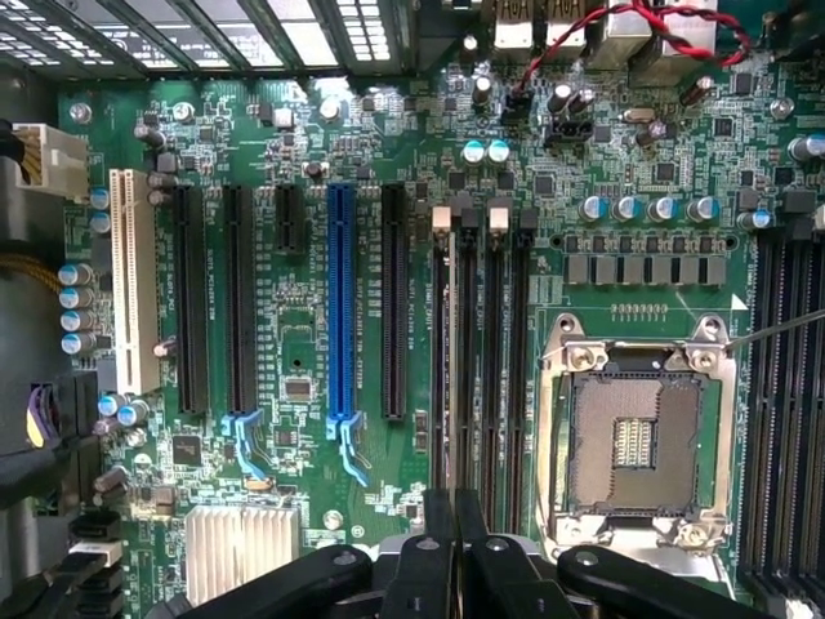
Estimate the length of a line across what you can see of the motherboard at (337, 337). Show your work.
Real size ≈ 27.1 cm
Edge pixels: (64, 346), (750, 324)
Apparent size = √((750 - 64)² + (346 - 324)²) = 686 px
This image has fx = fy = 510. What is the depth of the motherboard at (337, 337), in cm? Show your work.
Depth = focal length × real size / apparent size = 510 × 27.1 / 686 = 20.1 cm
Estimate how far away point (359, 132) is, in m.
0.198
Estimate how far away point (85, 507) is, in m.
0.213
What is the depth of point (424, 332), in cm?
20.2
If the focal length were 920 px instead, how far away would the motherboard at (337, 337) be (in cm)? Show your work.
Depth = focal length × real size / apparent size = 920 × 27.1 / 686 = 36.3 cm
